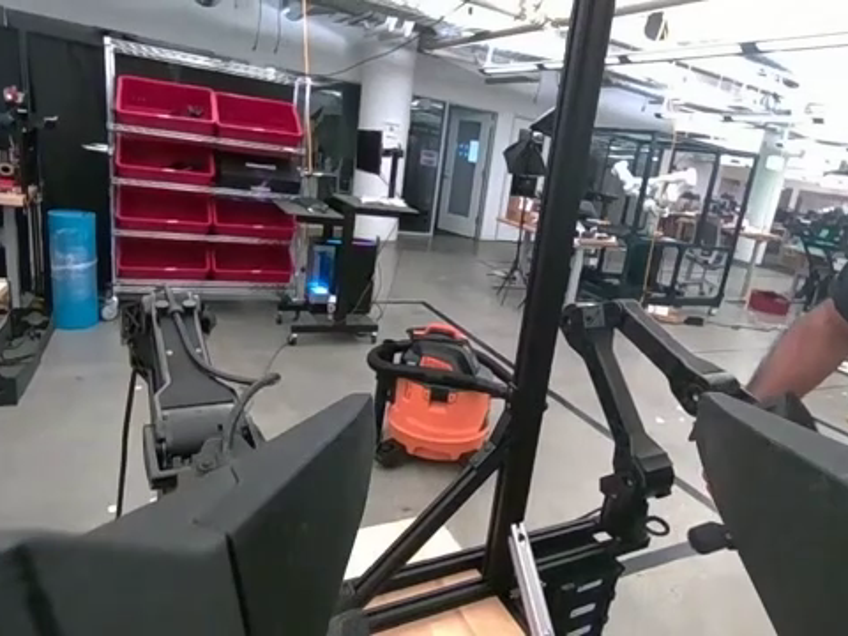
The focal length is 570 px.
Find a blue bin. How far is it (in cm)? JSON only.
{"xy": [69, 221], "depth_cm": 345.7}
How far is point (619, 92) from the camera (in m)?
5.50
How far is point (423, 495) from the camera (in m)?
2.49
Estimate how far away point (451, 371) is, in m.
2.59
